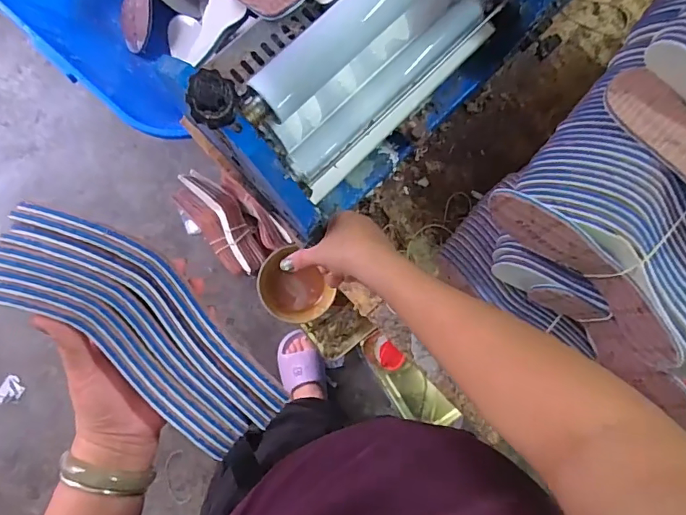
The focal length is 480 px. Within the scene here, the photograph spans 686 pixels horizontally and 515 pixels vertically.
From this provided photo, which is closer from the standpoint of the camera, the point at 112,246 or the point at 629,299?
the point at 112,246

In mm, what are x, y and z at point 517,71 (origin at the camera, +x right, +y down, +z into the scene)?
(246, -262, 675)

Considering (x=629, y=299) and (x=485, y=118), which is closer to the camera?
(x=629, y=299)

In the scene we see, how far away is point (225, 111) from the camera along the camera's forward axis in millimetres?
382

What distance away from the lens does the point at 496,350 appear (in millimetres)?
347

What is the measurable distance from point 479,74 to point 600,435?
49.9 cm

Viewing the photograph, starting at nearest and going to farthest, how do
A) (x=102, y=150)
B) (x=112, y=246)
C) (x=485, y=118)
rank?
(x=112, y=246) < (x=485, y=118) < (x=102, y=150)

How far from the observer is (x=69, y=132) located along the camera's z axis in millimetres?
1304

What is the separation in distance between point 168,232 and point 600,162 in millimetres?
1173

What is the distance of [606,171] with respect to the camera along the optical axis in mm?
435

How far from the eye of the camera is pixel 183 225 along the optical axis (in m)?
1.342

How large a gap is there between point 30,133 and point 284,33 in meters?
1.127

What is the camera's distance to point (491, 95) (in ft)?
2.194

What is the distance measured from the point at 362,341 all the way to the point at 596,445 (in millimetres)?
705

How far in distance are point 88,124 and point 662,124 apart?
4.380ft

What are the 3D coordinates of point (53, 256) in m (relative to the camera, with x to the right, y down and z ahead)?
(-0.189, -0.001, 0.313)

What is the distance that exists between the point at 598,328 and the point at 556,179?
0.197 meters

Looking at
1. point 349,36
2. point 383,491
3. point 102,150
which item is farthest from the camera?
point 102,150

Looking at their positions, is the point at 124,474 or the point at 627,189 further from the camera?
the point at 627,189

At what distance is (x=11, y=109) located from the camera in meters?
1.322

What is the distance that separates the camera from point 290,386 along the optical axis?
125.9 cm

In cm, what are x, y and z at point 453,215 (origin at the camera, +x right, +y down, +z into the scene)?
(14.9, -5.7, 64.5)

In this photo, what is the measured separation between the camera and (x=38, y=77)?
4.363 feet
